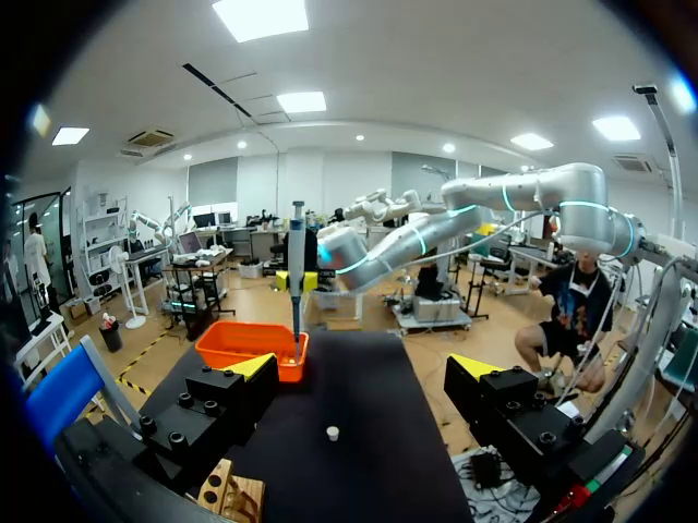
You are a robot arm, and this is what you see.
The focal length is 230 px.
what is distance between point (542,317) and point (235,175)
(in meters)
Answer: The distance is about 6.73 meters.
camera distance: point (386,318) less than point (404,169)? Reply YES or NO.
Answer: YES
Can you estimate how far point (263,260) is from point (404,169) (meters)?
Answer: Estimated: 3.76 meters.
